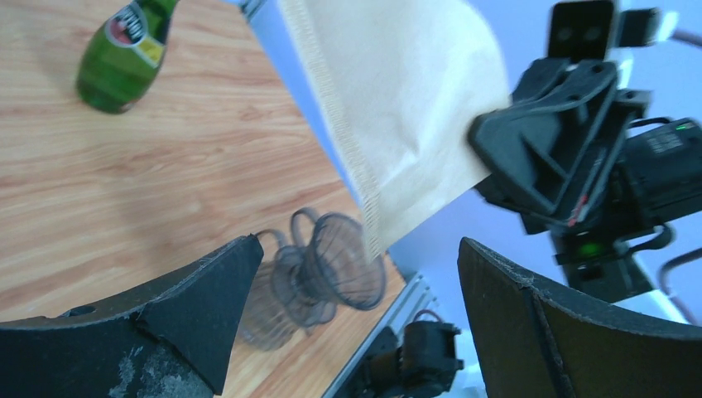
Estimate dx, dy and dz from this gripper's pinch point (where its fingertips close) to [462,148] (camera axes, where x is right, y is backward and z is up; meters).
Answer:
(0.050, -0.016, 0.043)

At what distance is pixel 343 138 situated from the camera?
0.132 m

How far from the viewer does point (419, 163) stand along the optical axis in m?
0.141

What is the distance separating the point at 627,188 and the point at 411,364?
31.9 centimetres

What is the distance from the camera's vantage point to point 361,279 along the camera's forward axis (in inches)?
14.87

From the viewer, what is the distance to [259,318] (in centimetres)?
39.0

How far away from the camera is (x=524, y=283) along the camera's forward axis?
95 mm

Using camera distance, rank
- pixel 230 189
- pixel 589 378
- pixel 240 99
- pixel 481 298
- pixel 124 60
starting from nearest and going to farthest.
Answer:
pixel 589 378 < pixel 481 298 < pixel 124 60 < pixel 230 189 < pixel 240 99

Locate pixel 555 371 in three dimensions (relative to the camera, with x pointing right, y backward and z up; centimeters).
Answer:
(4.3, -7.7, -3.7)

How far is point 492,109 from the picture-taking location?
0.173 metres

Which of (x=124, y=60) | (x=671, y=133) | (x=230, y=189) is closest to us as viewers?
(x=671, y=133)

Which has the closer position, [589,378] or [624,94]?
[589,378]

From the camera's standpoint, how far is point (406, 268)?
829 millimetres

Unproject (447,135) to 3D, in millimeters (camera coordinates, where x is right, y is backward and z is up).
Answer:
(38, -152, 28)

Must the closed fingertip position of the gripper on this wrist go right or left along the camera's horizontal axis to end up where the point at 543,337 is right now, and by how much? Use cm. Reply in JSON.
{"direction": "right", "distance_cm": 4.4}

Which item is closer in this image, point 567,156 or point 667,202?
point 567,156

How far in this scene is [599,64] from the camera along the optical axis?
216 millimetres

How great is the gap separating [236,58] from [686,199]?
688 mm

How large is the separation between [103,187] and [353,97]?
36.9cm

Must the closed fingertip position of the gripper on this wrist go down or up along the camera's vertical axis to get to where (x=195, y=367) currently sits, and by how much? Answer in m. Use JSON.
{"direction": "down", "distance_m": 0.027}

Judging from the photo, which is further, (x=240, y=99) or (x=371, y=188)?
(x=240, y=99)

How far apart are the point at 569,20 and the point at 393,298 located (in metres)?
0.551

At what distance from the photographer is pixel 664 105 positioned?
550 millimetres

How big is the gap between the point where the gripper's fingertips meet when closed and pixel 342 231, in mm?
240

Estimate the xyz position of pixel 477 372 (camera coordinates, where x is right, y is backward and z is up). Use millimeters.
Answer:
(150, -445, -213)

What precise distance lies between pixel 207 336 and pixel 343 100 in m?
0.090

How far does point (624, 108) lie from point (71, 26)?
0.592 m
